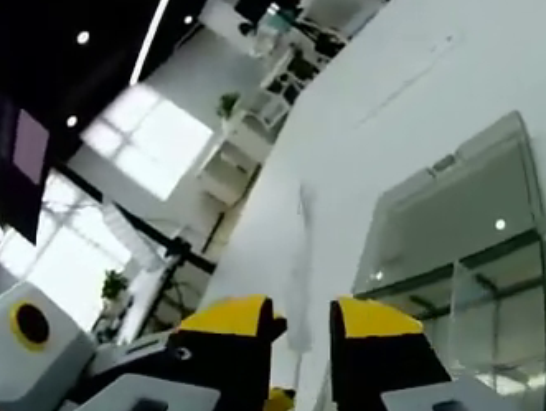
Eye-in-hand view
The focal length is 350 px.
Q1. Find the distance between the spot at (147, 122) and the camera. Reply in plain English.
A1. Around 5.31 m.

Q2. Check which of the spot at (490, 236) and the spot at (84, 294) is farther from the camera. Reply in plain English.
A2. The spot at (84, 294) is farther.

Q3. what is distance between the spot at (213, 172) and the spot at (145, 255)
Reply in plain English.
A3. About 3.99 m.

Q4. Depth of the spot at (98, 259) from the viewer? Reply in plain English.
A4. The depth is 4.38 m.

Q5. Estimate the distance from the camera to the spot at (145, 255). Reply in plain English.
A5. The camera is 0.98 m from the spot at (145, 255).

Q6. What depth would a depth sensor at the camera report for the spot at (213, 172)? Reply in plain English.
A6. Roughly 4.90 m from the viewpoint.

Q7. Report the depth value at the spot at (174, 38). Reply in plain English.
A7. It's about 5.48 m away.

